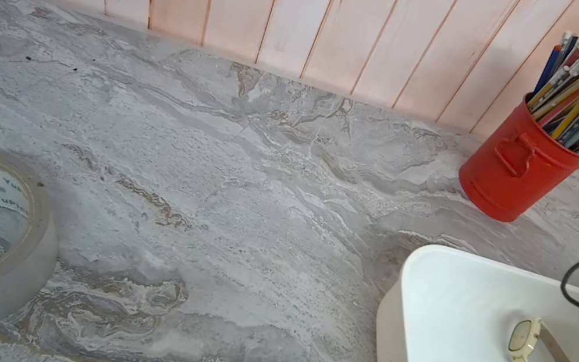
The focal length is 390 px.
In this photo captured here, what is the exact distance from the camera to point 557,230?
19.28 inches

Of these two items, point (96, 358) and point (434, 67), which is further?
point (434, 67)

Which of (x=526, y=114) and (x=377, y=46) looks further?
(x=377, y=46)

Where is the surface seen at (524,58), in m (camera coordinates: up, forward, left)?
(0.153, 0.517, -0.316)

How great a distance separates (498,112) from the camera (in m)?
0.577

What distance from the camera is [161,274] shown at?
0.959 ft

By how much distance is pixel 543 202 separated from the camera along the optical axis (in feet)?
1.695

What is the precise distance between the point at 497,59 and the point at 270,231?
396mm

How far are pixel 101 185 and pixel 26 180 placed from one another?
0.220 feet

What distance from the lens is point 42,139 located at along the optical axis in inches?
12.98

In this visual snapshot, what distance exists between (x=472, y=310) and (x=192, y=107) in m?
0.327

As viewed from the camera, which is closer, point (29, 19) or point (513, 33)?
point (29, 19)

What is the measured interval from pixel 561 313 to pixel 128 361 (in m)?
0.358

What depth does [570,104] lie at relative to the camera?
0.360 meters

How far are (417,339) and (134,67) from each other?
0.365m

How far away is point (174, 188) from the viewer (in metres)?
0.341

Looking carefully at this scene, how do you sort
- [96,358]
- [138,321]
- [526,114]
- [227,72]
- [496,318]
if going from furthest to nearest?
[227,72], [526,114], [496,318], [138,321], [96,358]

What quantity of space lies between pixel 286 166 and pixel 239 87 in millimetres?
111

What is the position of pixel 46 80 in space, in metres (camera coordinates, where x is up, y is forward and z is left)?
(0.084, 0.367, 0.218)

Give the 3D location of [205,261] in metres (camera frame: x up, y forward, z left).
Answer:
(-0.060, 0.309, 0.065)

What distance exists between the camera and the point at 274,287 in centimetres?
31.5

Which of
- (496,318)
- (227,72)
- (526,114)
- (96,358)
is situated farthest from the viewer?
(227,72)

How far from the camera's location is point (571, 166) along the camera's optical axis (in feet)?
1.277
